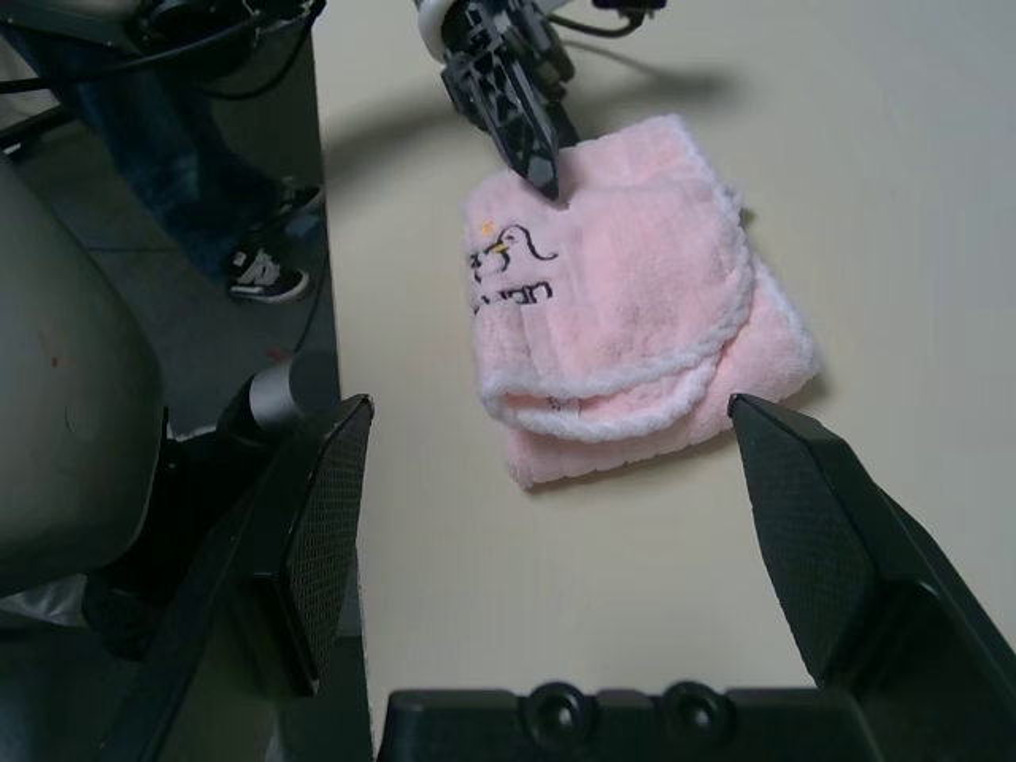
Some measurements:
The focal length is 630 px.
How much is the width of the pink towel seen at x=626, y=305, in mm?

about 132 millimetres

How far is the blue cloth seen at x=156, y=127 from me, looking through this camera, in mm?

about 1107 millimetres

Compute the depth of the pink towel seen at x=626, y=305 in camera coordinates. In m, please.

about 0.278 metres

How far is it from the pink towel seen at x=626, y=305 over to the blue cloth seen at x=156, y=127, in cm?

about 114.5 centimetres

